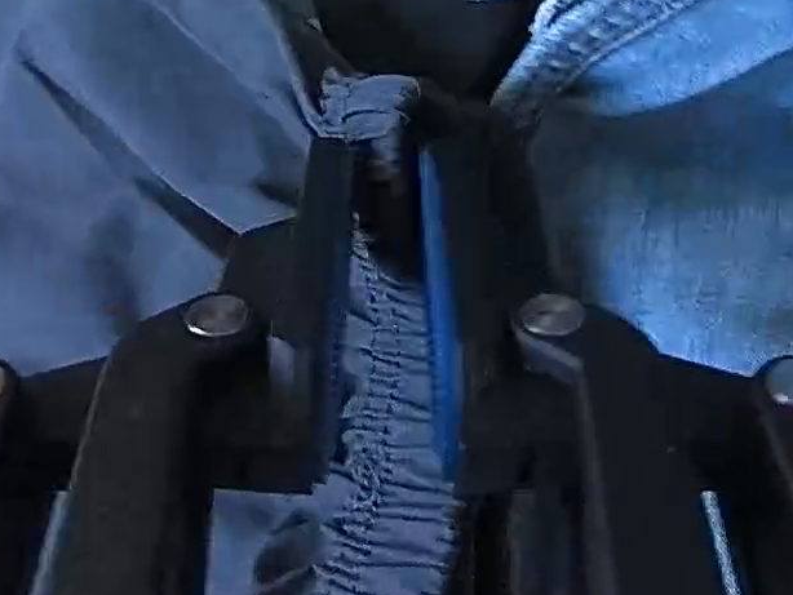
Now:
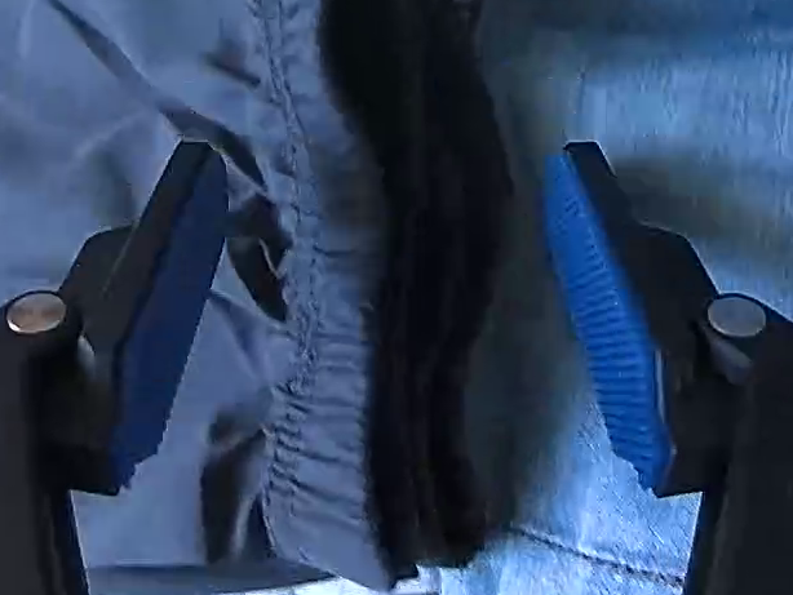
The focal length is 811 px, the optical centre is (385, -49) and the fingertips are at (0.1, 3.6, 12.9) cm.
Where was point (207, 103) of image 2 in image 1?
[222, 206]
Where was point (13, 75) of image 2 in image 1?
out of view
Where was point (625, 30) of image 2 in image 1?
[686, 160]
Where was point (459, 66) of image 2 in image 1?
[521, 196]
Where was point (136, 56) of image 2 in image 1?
[132, 141]
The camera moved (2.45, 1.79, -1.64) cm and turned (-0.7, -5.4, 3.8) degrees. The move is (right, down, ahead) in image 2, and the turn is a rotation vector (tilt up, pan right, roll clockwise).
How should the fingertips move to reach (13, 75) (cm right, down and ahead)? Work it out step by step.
Match in image 1: out of view, so can't triangulate
Depth by eye ≈ 21.2 cm
Right of the camera ≈ -10.6 cm
Down from the camera ≈ 3.5 cm
Offset = (right, down, depth) − fingertips = (-10.6, 3.5, 21.2) − (0.1, 3.6, 12.9) = (-10.7, -0.1, 8.3) cm
Is that point where the fingertips would close? no
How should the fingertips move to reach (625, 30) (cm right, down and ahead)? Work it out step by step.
Match in image 1: (686, 160)
Lens distortion: too large to triangulate
Depth by eye ≈ 14.7 cm
Right of the camera ≈ 4.5 cm
Down from the camera ≈ 1.5 cm
Offset = (right, down, depth) − fingertips = (4.5, 1.5, 14.7) − (0.1, 3.6, 12.9) = (4.4, -2.1, 1.8) cm
Is that point where the fingertips would close? no
